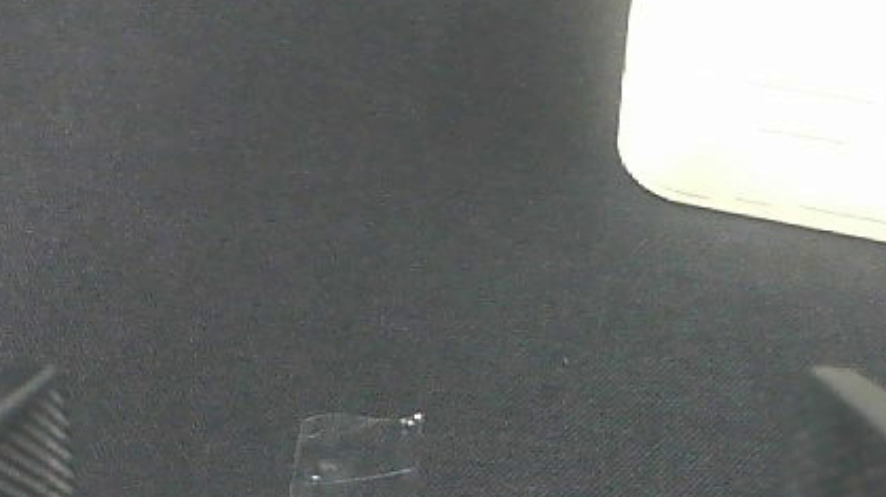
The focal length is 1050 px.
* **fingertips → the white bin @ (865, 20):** 278 mm.
